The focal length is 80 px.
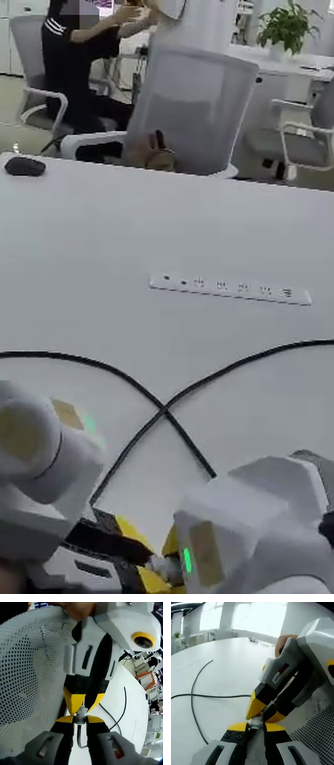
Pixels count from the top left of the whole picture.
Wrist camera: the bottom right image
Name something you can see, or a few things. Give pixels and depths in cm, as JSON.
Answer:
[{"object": "tabletop", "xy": [228, 663], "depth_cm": 54.5}]

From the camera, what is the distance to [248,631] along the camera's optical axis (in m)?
2.174

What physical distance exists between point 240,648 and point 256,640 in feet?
2.330

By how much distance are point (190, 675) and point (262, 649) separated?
0.940 metres

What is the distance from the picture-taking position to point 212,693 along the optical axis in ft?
1.005

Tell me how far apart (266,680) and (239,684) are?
1.002 ft

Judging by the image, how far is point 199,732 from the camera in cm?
17.3

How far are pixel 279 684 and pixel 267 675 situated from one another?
0.018m

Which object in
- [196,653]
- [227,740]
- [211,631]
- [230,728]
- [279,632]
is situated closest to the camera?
[227,740]

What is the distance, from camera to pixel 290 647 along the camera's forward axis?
0.076 meters

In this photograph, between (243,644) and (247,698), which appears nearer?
(247,698)

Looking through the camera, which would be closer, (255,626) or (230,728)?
(230,728)

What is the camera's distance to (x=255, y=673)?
1.627ft

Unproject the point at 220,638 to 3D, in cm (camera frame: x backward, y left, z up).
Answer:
(-132.3, 63.0, 88.2)

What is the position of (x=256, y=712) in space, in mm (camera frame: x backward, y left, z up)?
(-107, -5, -39)

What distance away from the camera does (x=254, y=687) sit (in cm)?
38.5

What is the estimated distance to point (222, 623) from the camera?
225.2cm

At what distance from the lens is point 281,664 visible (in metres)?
0.086
